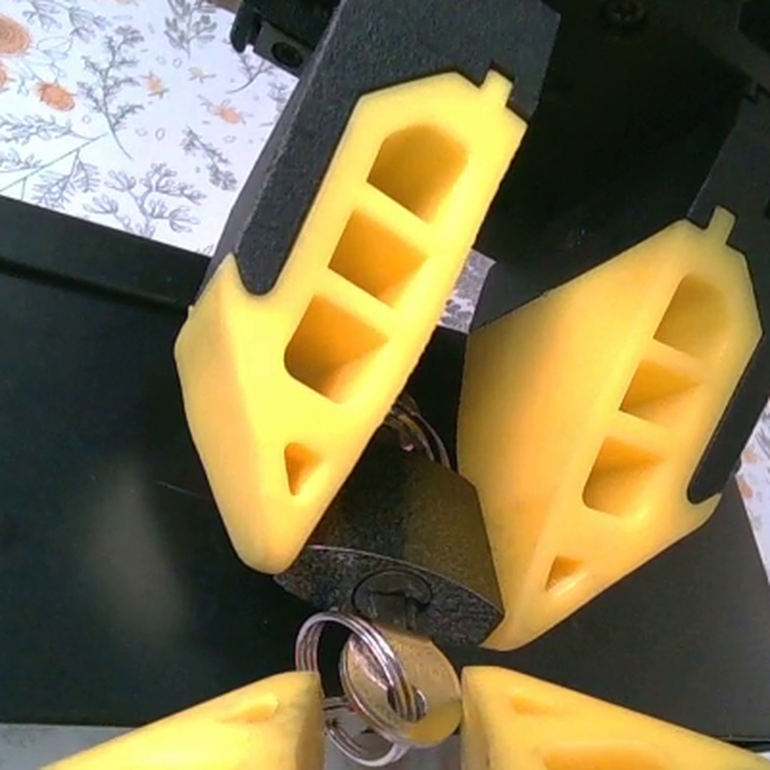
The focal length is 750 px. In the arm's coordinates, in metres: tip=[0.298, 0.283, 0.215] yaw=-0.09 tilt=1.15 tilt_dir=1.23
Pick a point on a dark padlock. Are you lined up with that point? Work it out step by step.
Dark padlock: at (408, 538)
Where the gripper would land if lowered straight down: (391, 705)
Offset right in the picture ≈ -0.002 m
Offset up in the picture ≈ 0.019 m
Picture right, in the arm's axes = (cos(yaw), sin(yaw)) = (cos(-0.09), sin(-0.09)) = (0.996, -0.090)
Picture up, in the arm's axes = (-sin(yaw), cos(yaw)) = (0.090, 0.996)
Move = offset right × picture right + offset up × picture up = -0.002 × (0.996, -0.090) + 0.019 × (0.090, 0.996) = (0.000, 0.019) m
Target = tip + move = (0.298, 0.283) + (0.000, 0.019) = (0.298, 0.302) m
Length of the move = √(0.000² + 0.019²) = 0.019 m
Lined up (within 0.02 m)? 0.019 < 0.02, so yes
